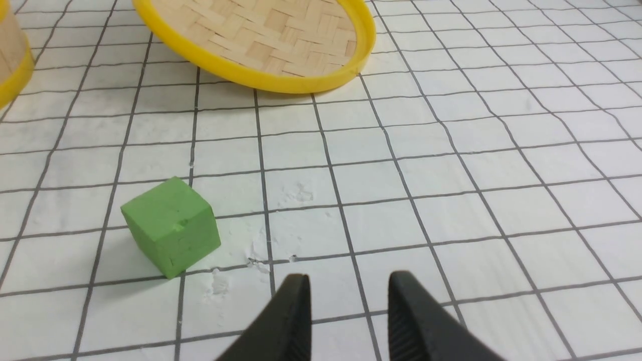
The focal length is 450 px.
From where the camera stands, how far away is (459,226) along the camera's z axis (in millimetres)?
283

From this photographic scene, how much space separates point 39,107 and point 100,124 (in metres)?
0.058

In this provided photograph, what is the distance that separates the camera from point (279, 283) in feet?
0.816

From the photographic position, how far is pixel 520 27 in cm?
48.9

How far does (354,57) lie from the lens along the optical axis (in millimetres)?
418

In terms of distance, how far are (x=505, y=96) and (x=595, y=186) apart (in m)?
0.115

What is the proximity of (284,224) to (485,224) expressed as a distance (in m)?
0.125

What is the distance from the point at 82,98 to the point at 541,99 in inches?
15.00

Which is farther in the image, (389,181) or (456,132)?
(456,132)

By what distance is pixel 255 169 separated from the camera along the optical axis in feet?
1.034

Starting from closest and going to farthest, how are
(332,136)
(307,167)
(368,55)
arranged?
(307,167), (332,136), (368,55)

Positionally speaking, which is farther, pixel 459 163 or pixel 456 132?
pixel 456 132

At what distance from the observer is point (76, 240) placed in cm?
26.5

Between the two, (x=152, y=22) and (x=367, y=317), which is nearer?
(x=367, y=317)

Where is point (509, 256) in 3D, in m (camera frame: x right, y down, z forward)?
(0.105, 0.040, 0.267)

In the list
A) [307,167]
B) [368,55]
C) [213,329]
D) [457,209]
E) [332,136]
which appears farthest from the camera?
[368,55]

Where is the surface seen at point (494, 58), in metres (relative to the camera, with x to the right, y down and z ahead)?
(0.157, -0.125, 0.439)

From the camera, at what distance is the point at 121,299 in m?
0.239

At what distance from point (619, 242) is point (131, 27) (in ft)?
1.515

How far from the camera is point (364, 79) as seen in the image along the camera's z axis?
404mm

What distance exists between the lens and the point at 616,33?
48.7 centimetres

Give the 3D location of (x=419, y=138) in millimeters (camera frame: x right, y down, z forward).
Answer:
(67, -39, 346)

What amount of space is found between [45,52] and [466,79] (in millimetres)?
386
